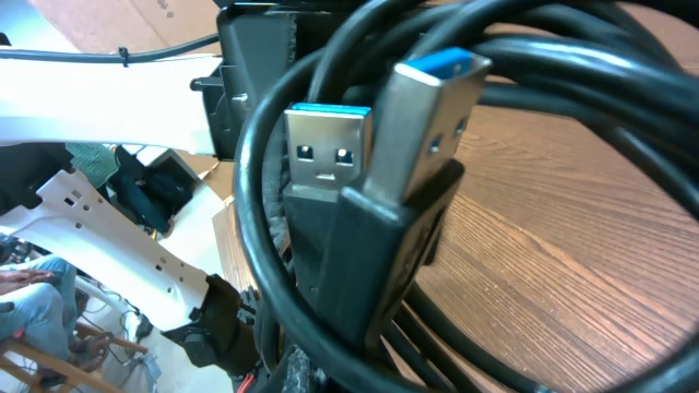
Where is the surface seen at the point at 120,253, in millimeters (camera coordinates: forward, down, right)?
(352, 59, -226)

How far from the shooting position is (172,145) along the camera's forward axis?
0.247 m

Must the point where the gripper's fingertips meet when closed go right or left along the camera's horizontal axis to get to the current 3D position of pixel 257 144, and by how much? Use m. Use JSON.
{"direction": "left", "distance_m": 0.021}

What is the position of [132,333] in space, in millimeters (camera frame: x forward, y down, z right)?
(2016, 796, -1227)

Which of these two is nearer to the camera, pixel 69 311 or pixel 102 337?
pixel 69 311

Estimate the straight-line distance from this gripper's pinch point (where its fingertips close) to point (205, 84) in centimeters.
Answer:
18.2

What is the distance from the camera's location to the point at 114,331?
208.9 centimetres

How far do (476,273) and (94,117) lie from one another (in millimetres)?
425

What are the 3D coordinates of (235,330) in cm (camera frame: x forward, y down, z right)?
(44.7, 17.2, -14.1)

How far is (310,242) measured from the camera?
0.086 meters

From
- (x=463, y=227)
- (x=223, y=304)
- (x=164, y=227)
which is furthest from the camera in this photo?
(x=164, y=227)

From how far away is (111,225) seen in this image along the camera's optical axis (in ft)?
1.142

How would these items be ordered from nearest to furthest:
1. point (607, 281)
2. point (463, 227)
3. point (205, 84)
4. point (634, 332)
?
point (205, 84)
point (634, 332)
point (607, 281)
point (463, 227)

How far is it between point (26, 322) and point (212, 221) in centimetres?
111.6

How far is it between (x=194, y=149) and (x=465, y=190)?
1.424ft

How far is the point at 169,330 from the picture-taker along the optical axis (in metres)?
0.404

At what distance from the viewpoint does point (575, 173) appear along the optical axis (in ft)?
1.589

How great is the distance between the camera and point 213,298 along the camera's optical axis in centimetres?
42.2

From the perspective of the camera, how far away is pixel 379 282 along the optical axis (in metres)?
0.071

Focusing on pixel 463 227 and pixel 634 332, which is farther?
pixel 463 227

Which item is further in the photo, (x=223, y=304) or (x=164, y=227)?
(x=164, y=227)

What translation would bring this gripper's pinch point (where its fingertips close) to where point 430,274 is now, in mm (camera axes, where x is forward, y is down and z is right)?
(388, 74, 115)

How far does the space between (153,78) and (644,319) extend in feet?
1.505

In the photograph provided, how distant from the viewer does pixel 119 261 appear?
1.158 feet

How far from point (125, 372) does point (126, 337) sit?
0.751ft

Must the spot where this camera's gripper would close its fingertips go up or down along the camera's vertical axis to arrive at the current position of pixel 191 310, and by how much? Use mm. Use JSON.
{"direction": "down", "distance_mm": 96}

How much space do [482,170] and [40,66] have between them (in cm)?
54.6
